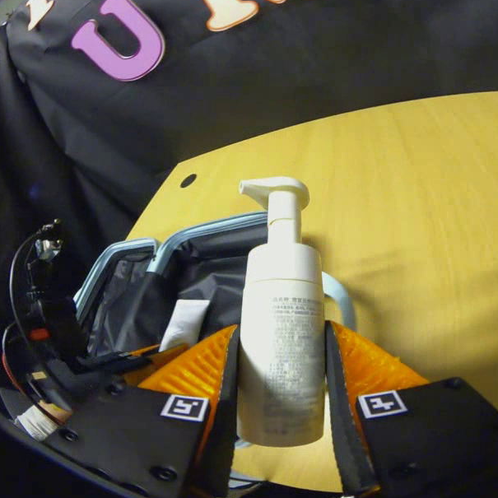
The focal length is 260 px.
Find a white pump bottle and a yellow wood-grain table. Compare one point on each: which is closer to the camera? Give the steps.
White pump bottle: pixel (281, 326), depth ≈ 11.7 cm
Yellow wood-grain table: pixel (480, 228), depth ≈ 26.3 cm
Depths: 11.7 < 26.3
Answer: white pump bottle
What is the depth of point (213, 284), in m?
0.36
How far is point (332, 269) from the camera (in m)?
0.33
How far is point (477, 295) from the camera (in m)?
0.21
